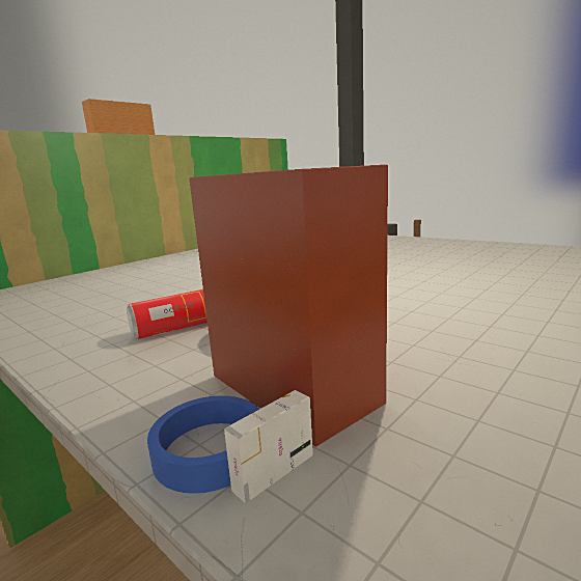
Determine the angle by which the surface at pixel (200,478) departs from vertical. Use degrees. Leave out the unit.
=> 0
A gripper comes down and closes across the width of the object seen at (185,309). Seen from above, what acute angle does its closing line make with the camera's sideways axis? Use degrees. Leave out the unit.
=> 60
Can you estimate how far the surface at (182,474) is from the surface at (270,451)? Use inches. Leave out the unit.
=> 2.6
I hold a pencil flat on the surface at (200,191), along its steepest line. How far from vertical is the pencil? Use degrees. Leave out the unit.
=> 0
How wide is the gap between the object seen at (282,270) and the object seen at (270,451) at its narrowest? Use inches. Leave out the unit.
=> 0.4
